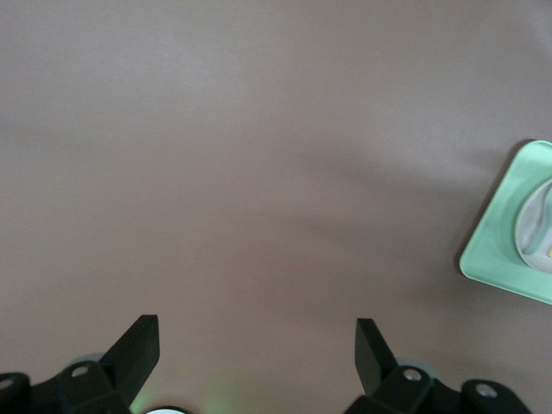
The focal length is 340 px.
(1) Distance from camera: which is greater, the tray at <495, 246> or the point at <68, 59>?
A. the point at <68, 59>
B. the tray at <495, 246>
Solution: B
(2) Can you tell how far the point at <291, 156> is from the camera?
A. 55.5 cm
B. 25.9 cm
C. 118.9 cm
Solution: A
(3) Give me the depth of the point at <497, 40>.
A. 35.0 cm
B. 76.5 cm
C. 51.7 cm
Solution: C
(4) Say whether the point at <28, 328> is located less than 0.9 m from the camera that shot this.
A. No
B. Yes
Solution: B
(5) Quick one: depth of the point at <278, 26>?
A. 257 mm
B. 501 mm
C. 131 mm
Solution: B
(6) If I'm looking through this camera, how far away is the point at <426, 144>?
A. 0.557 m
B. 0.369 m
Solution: A
